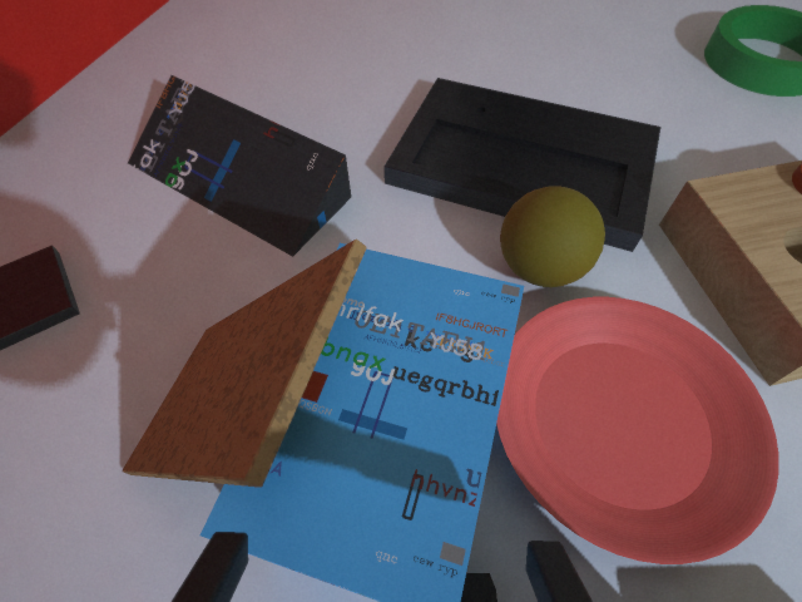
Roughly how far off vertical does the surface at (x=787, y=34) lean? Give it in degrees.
0 deg
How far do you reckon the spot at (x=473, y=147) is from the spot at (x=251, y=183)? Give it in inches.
6.1 inches
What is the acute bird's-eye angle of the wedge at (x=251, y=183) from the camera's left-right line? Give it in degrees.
34 deg
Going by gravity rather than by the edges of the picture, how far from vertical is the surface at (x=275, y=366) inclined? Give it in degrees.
42 deg
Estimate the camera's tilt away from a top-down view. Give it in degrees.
33 deg
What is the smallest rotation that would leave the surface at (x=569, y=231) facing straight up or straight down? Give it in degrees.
35 deg
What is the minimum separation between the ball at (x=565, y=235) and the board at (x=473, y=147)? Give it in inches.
0.3 inches
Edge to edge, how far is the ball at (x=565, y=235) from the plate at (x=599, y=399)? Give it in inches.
0.4 inches
